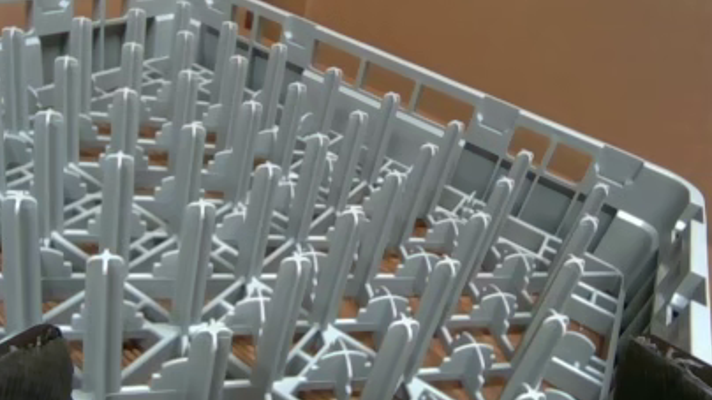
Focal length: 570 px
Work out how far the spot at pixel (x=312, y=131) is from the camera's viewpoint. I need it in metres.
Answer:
0.480 m
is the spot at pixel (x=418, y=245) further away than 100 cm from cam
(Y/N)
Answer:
N
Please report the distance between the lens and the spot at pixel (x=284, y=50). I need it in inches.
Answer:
18.8 in
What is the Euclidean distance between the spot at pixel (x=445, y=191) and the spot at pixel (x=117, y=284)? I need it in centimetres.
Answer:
30.3 cm
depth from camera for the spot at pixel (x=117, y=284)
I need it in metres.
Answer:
0.222 m
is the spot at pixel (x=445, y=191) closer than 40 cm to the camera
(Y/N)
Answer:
N
